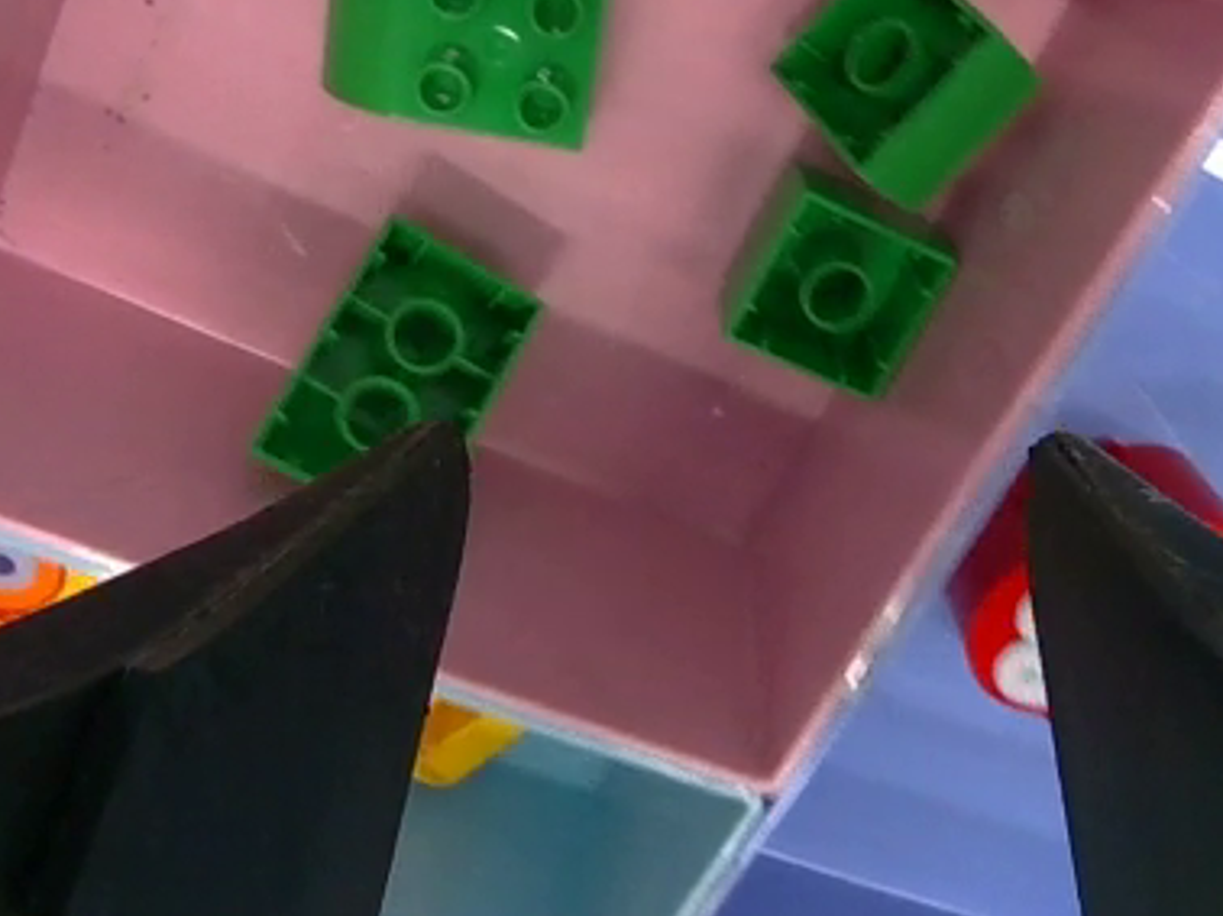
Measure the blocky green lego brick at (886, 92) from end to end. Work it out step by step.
Actual size ≈ 3.2 cm
Edges: (835, 144), (972, 7)
Apparent size = sqrt((972 - 835)^2 + (144 - 7)^2) = 194 px
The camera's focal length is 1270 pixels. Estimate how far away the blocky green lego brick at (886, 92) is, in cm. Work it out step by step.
Depth = focal length * actual size / apparent size = 1270 * 3.2 / 194 = 20.9 cm
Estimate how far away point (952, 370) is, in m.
0.211
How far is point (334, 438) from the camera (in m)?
0.223
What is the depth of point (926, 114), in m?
0.203
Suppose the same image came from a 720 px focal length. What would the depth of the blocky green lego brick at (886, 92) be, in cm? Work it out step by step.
Depth = focal length * actual size / apparent size = 720 * 3.2 / 194 = 11.9 cm
